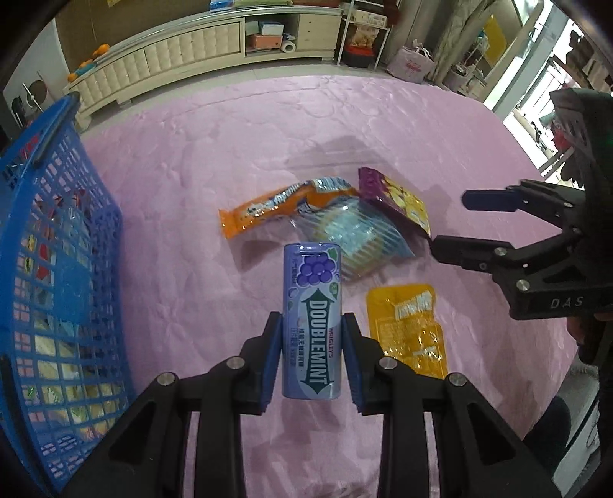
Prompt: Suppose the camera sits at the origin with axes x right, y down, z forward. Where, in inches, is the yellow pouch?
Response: [2.9, 2.0, 6.2]

